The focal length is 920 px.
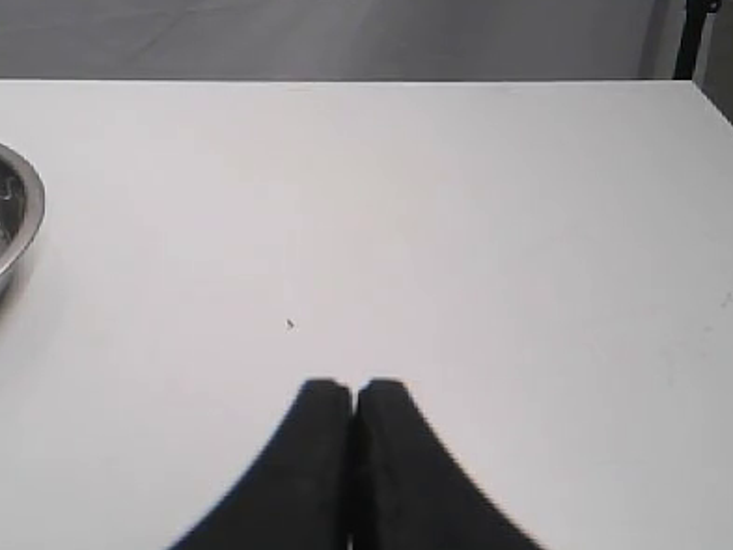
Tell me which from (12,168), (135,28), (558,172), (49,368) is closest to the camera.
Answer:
(49,368)

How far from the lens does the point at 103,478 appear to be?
341 mm

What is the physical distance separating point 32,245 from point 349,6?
68.2 centimetres

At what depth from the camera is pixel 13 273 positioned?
16.97 inches

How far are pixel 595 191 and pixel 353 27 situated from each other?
22.98 inches

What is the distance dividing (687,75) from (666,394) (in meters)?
0.686

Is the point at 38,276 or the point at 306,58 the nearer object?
the point at 38,276

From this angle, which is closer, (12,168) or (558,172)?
(12,168)

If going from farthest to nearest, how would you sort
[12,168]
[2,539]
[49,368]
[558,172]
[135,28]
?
[135,28], [558,172], [12,168], [49,368], [2,539]

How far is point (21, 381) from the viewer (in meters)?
0.383

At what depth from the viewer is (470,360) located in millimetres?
407

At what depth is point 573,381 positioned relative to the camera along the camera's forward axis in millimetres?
400

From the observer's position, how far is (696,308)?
0.447m

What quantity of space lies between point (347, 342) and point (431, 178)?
0.552 feet

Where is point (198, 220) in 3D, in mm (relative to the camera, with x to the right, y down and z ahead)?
(-92, -30, 498)

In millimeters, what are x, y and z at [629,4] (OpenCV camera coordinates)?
(309, -318, 1082)

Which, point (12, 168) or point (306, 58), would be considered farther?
point (306, 58)

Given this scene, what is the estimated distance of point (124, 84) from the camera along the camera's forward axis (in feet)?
2.162

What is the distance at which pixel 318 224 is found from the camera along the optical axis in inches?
19.71

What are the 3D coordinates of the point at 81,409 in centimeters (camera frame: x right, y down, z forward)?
(-11.5, 5.4, 37.1)

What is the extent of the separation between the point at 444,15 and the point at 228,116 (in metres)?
0.511

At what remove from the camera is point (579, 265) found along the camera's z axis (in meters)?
0.474

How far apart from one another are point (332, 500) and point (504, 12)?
1.035 metres
